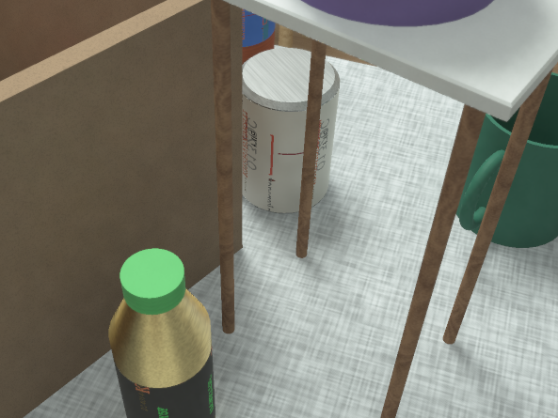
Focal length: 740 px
Looking at this photo, is the surface at (243, 385) or the bottle at (162, 346) farther from where the picture was taken? -> the surface at (243, 385)
So how far away from us is the mug at (539, 167) in this picture? -> Looks like 0.507 meters.
At what distance from the camera does the can at (283, 128) appear? -> About 0.514 meters from the camera.
Need depth of the surface at (246, 315) from the camera. -> The depth is 0.513 meters.
Is distance camera to the surface at (463, 261) smaller than 1 meter? -> Yep
Estimate the camera's range to the surface at (369, 70). -> About 0.720 meters.
